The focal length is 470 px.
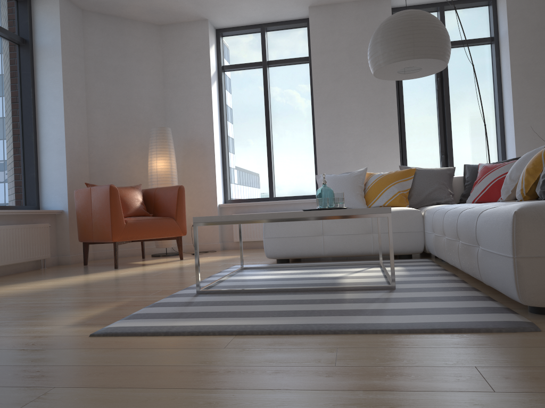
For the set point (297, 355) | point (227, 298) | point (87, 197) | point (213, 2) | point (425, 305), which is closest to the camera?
point (297, 355)

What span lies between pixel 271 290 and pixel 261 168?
3980 mm

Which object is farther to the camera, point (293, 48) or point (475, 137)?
point (293, 48)

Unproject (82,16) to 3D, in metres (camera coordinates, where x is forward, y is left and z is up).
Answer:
(5.64, 2.27, 2.25)

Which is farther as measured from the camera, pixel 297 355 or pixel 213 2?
pixel 213 2

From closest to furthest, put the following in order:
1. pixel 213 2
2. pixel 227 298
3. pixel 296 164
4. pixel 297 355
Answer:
pixel 297 355 < pixel 227 298 < pixel 213 2 < pixel 296 164

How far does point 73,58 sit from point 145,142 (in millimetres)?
1250

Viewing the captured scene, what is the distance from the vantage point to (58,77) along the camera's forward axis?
518cm

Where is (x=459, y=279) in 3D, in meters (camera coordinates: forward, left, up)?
(2.68, -1.06, -0.43)

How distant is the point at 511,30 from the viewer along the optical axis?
18.0 feet

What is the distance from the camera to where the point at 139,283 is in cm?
331

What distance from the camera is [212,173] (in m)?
6.07

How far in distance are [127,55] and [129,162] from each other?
1.35m

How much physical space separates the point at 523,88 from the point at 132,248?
16.5ft

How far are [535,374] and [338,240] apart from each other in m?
2.78

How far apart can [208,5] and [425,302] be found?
4.82m

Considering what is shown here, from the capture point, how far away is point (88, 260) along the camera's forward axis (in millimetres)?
5459

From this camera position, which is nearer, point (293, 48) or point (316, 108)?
point (316, 108)

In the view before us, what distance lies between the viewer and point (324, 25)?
585 centimetres

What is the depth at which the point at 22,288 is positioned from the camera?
3357mm

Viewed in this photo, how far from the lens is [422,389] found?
3.73 feet

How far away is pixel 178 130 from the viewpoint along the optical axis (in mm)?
6154

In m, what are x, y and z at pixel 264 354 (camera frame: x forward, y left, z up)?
(1.48, 0.02, -0.47)
